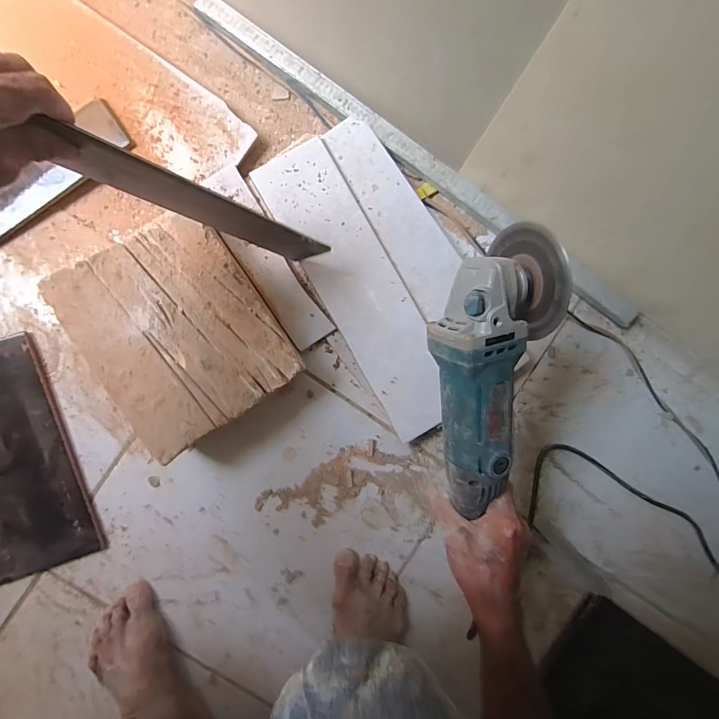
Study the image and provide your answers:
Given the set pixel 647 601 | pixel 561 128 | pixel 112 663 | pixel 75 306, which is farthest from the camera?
pixel 647 601

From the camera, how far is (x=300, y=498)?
518 millimetres

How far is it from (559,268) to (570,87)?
7.68 inches

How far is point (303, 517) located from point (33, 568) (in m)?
0.357

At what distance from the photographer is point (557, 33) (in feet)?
1.060

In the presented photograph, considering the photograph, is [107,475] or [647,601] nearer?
[107,475]

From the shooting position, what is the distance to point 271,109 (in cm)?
51.3

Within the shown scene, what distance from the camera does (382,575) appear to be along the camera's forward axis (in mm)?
514

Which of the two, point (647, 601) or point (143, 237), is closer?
point (143, 237)

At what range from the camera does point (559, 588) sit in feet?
1.782

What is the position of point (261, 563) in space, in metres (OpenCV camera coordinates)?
(-0.134, 0.279, 0.517)

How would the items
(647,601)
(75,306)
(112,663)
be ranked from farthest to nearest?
(647,601)
(112,663)
(75,306)

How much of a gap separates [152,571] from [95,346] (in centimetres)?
31.3

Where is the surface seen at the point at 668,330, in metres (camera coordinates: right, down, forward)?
(0.451, -0.042, 0.551)

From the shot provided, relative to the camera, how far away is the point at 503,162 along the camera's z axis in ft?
1.499

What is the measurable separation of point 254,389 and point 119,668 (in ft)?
1.331

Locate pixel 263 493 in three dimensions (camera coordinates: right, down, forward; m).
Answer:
(-0.131, 0.184, 0.516)

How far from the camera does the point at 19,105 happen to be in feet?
0.762

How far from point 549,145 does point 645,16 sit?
132 millimetres

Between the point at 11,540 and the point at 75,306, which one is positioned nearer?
the point at 75,306

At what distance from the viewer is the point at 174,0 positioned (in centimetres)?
50.8

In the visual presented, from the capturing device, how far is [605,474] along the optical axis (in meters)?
0.546

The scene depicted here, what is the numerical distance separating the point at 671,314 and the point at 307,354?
0.533 m
